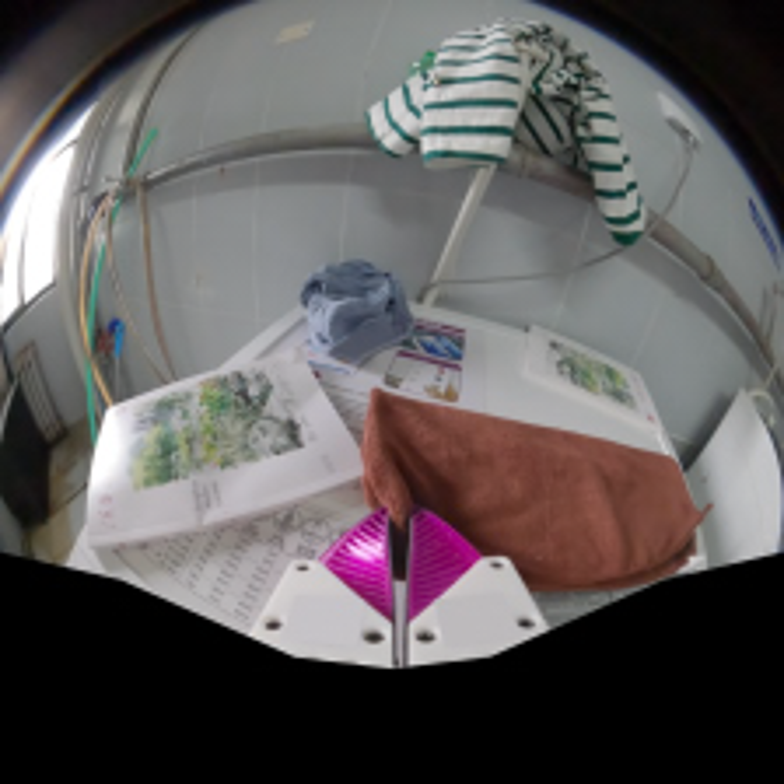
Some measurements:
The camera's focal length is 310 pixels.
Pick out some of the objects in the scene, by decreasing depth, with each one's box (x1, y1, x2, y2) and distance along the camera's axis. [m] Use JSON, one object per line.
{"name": "blue cap", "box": [301, 259, 413, 364], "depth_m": 0.353}
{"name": "metal pipe", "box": [424, 164, 497, 308], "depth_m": 0.285}

